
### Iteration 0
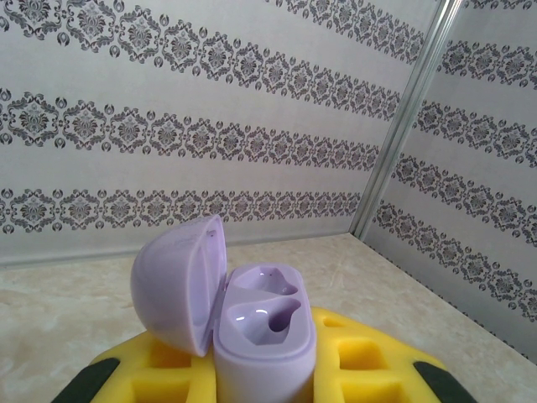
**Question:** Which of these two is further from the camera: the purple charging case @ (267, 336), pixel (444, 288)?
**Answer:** Pixel (444, 288)

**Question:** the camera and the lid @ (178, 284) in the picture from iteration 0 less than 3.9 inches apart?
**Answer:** Yes


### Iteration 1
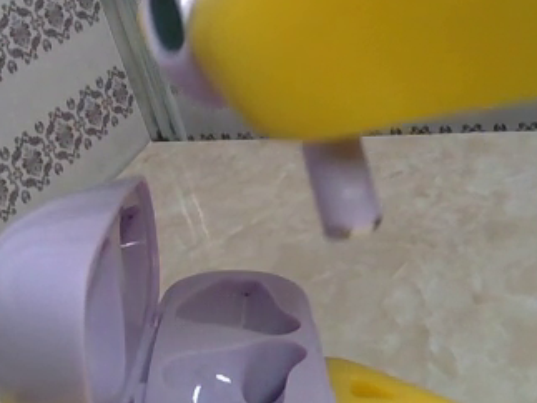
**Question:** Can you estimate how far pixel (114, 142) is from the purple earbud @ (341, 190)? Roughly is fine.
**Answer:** About 32 inches

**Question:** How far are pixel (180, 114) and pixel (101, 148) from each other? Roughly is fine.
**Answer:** About 5 inches

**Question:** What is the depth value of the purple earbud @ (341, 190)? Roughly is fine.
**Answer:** About 3 inches

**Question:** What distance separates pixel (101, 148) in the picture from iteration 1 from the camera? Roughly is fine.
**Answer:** About 33 inches

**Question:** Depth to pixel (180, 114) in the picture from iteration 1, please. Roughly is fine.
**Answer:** About 36 inches

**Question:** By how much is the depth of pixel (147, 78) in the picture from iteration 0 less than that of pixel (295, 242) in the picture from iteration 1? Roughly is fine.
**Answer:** 5 inches

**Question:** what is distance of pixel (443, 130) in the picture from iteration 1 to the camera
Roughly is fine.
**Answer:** About 28 inches

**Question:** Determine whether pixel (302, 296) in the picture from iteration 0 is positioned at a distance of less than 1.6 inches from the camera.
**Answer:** No

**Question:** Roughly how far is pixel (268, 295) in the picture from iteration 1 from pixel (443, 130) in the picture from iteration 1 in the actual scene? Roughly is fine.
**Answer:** About 26 inches

